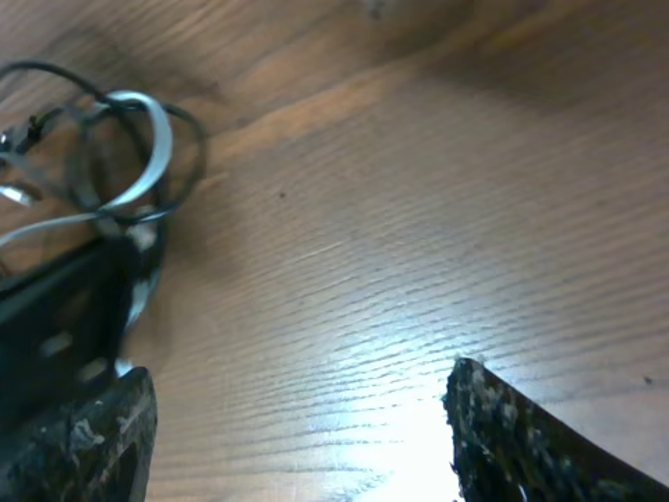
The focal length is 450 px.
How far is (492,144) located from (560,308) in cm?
8.1

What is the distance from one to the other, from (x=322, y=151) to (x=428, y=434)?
6.13 inches

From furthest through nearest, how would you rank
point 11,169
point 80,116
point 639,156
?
point 11,169, point 80,116, point 639,156

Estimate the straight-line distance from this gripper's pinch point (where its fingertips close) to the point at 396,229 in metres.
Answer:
0.15

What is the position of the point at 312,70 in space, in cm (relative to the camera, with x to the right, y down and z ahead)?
(-1.1, -9.0, 22.5)

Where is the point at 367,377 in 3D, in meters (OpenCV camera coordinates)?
(0.017, 0.067, 0.243)

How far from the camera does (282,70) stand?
0.750 ft

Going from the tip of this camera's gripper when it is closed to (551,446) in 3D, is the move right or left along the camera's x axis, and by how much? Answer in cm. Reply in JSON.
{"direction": "right", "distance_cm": 3.9}

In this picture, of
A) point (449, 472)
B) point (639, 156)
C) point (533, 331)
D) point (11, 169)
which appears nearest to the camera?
point (639, 156)

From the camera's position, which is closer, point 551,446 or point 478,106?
point 551,446

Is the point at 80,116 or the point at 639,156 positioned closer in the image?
the point at 639,156

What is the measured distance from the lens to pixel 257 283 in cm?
25.1

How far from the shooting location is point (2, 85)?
0.28 m

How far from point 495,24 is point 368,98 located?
6.2cm

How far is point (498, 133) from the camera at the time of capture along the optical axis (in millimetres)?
209

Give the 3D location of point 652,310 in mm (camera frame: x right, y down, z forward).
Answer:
(135, 25, 206)

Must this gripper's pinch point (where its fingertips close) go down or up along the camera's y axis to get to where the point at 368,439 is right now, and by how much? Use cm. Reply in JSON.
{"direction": "down", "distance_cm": 6.8}

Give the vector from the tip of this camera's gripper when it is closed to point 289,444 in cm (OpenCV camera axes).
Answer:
(-1.7, 7.8, 16.8)

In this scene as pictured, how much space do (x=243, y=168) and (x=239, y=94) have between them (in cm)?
3.9

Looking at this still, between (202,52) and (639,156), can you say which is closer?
(639,156)

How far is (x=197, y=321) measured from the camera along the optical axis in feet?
0.87

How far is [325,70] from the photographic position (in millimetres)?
223

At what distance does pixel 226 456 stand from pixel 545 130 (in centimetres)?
25.0

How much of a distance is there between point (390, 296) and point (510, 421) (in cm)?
16.0

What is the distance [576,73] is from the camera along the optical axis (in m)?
0.20

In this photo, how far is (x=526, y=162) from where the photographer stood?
0.21 meters

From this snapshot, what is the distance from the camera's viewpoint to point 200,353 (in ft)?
0.88
